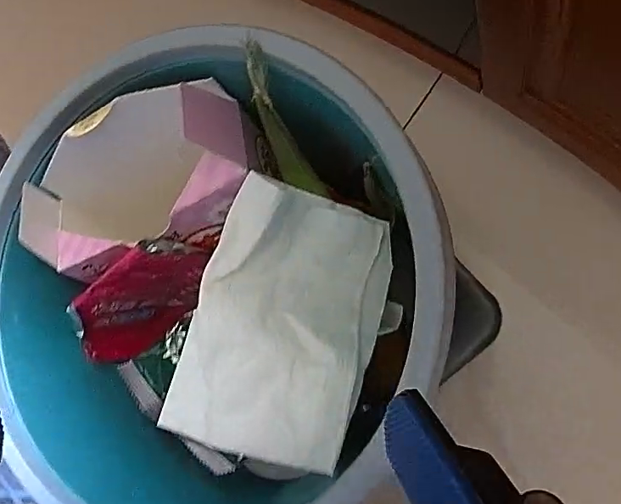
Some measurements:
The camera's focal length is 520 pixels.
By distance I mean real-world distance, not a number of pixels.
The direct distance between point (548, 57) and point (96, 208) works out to 34.8 centimetres.
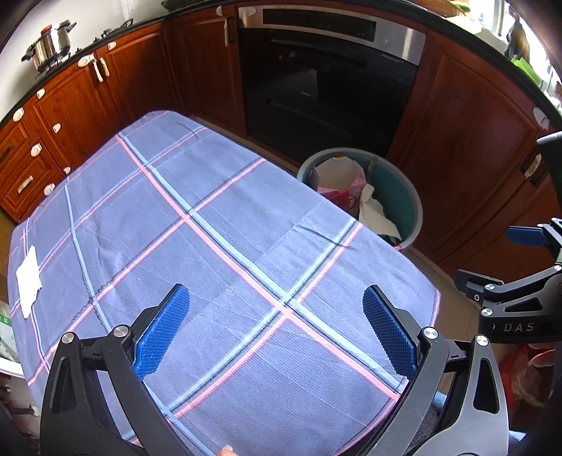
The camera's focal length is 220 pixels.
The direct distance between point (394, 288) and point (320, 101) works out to 56.4 centimetres.
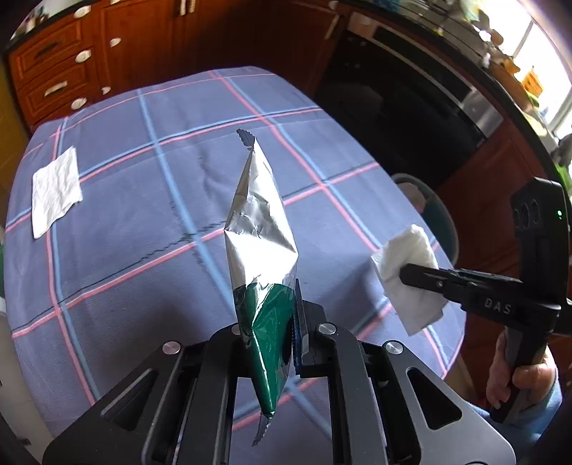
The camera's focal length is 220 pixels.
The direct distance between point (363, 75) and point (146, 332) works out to 84.2 centimetres.
